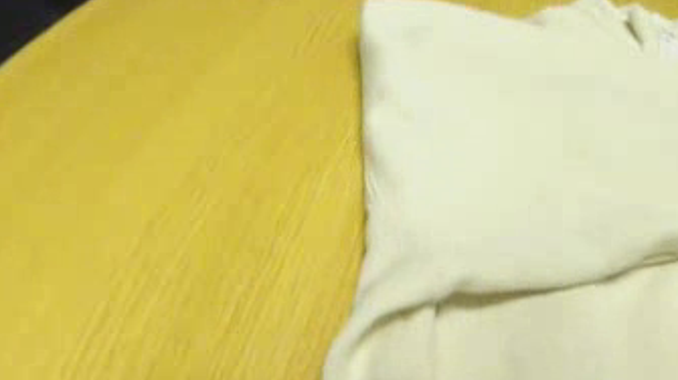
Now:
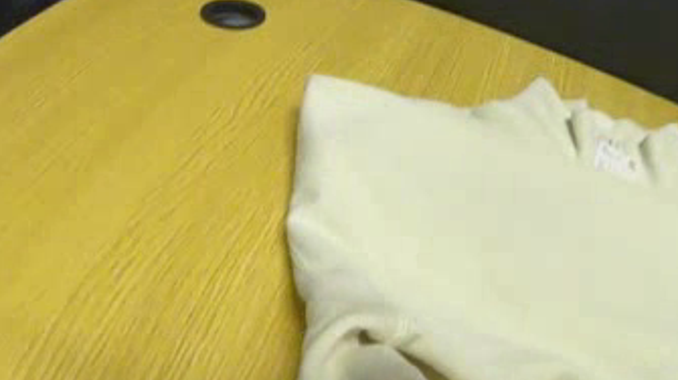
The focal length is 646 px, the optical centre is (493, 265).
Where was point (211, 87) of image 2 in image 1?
[264, 38]
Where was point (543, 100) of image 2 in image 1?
[597, 5]
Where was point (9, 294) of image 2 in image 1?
[83, 231]
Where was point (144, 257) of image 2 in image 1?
[225, 178]
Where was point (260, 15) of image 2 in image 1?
out of view
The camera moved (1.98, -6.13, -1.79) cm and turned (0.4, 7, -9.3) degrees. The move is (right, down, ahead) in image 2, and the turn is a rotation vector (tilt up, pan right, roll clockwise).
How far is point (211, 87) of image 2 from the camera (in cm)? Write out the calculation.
Same point in image 1: (264, 38)
Lens distortion: too large to triangulate
Estimated depth: about 38.3 cm
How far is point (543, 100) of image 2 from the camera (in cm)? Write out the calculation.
Same point in image 1: (597, 5)
Lens distortion: too large to triangulate
Estimated depth: about 46.6 cm
